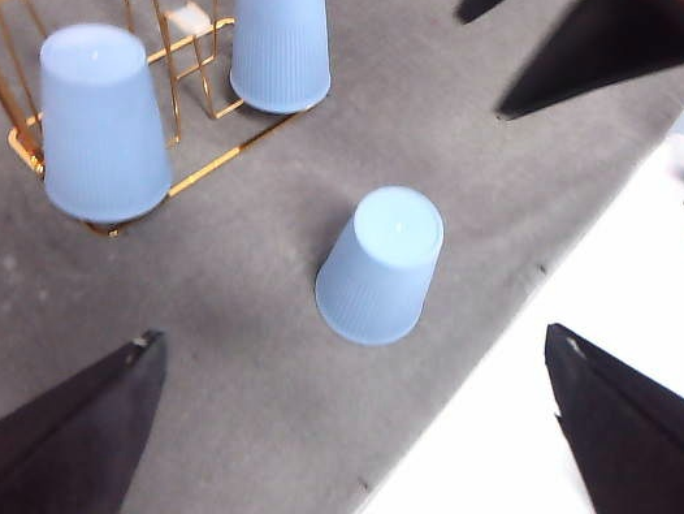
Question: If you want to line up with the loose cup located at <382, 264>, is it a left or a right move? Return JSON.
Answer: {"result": "right"}

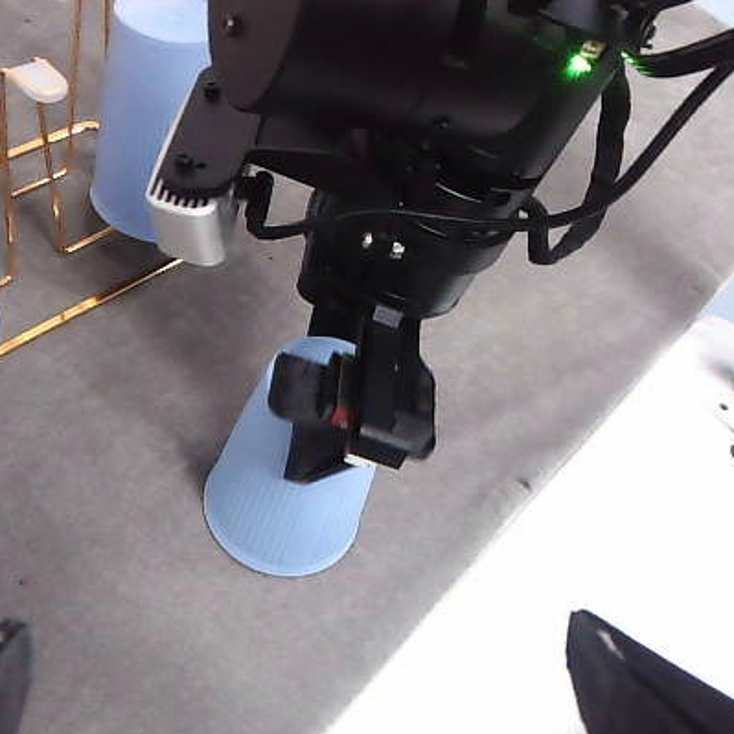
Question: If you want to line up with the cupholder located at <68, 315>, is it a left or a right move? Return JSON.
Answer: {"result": "left"}

